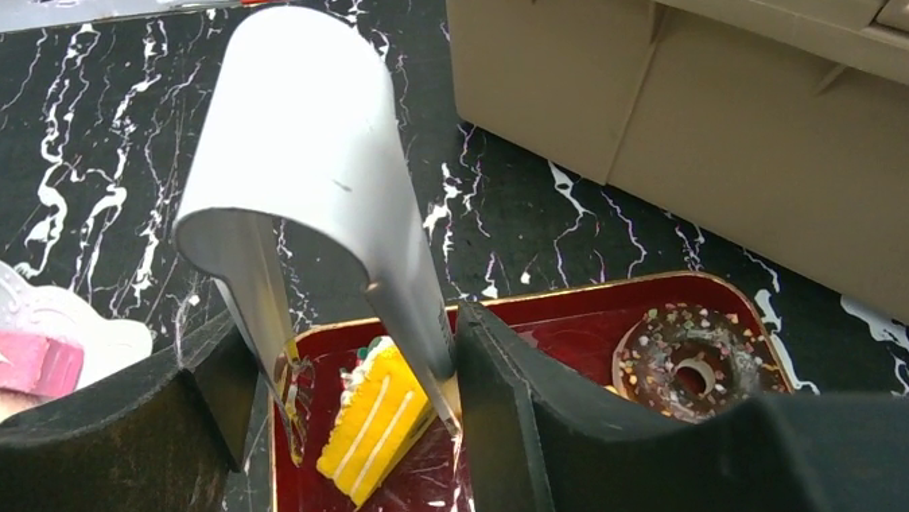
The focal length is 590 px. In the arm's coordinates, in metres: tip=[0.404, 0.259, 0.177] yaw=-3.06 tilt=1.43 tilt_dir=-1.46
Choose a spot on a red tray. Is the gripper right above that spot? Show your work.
Red tray: pixel (438, 495)
Spot straight below the gripper: (355, 314)
Error right in the picture ~ 0.010 m
Error up in the picture ~ -0.020 m
Picture right, in the arm's axes = (cos(yaw), sin(yaw)) = (cos(-3.06), sin(-3.06)) = (-0.997, -0.082)
Picture up, in the arm's axes = (-sin(yaw), cos(yaw)) = (0.082, -0.997)
Move = error right * picture right + error up * picture up = 0.010 * (-0.997, -0.082) + (-0.020) * (0.082, -0.997) = (-0.012, 0.019) m
Target = tip + move = (0.404, 0.259) + (-0.012, 0.019) = (0.392, 0.278) m
Length of the move = sqrt((-0.012)**2 + 0.019**2) = 0.022 m
Lined up (within 0.02 m)? 0.022 >= 0.02, so no
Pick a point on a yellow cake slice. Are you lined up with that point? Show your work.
Yellow cake slice: pixel (373, 422)
Spot straight below the gripper: (355, 314)
Error right in the picture ~ -0.015 m (measured parallel to the ground, though from here the point appears right of the landing spot)
Error up in the picture ~ 0.007 m (measured parallel to the ground, though from here the point appears below the landing spot)
Picture right, in the arm's axes = (cos(yaw), sin(yaw)) = (cos(-3.06), sin(-3.06)) = (-0.997, -0.082)
Picture up, in the arm's axes = (-sin(yaw), cos(yaw)) = (0.082, -0.997)
Move = error right * picture right + error up * picture up = -0.015 * (-0.997, -0.082) + 0.007 * (0.082, -0.997) = (0.016, -0.006) m
Target = tip + move = (0.404, 0.259) + (0.016, -0.006) = (0.420, 0.253) m
Length of the move = sqrt(0.016**2 + (-0.006)**2) = 0.017 m
Lined up (within 0.02 m)? 0.017 < 0.02, so yes
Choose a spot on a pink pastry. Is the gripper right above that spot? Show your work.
Pink pastry: pixel (3, 359)
Spot straight below the gripper: (355, 314)
Error right in the picture ~ -0.199 m
Error up in the picture ~ 0.041 m (measured parallel to the ground, though from here the point appears below the landing spot)
Picture right, in the arm's axes = (cos(yaw), sin(yaw)) = (cos(-3.06), sin(-3.06)) = (-0.997, -0.082)
Picture up, in the arm's axes = (-sin(yaw), cos(yaw)) = (0.082, -0.997)
Move = error right * picture right + error up * picture up = -0.199 * (-0.997, -0.082) + 0.041 * (0.082, -0.997) = (0.202, -0.025) m
Target = tip + move = (0.404, 0.259) + (0.202, -0.025) = (0.606, 0.234) m
Length of the move = sqrt(0.202**2 + (-0.025)**2) = 0.204 m
Lined up (within 0.02 m)? 0.204 >= 0.02, so no
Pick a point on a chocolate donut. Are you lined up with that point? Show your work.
Chocolate donut: pixel (691, 368)
Spot straight below the gripper: (355, 314)
Error right in the picture ~ 0.129 m
Error up in the picture ~ 0.027 m (measured parallel to the ground, though from here the point appears below the landing spot)
Picture right, in the arm's axes = (cos(yaw), sin(yaw)) = (cos(-3.06), sin(-3.06)) = (-0.997, -0.082)
Picture up, in the arm's axes = (-sin(yaw), cos(yaw)) = (0.082, -0.997)
Move = error right * picture right + error up * picture up = 0.129 * (-0.997, -0.082) + 0.027 * (0.082, -0.997) = (-0.126, -0.037) m
Target = tip + move = (0.404, 0.259) + (-0.126, -0.037) = (0.278, 0.222) m
Length of the move = sqrt((-0.126)**2 + (-0.037)**2) = 0.131 m
Lined up (within 0.02 m)? 0.131 >= 0.02, so no
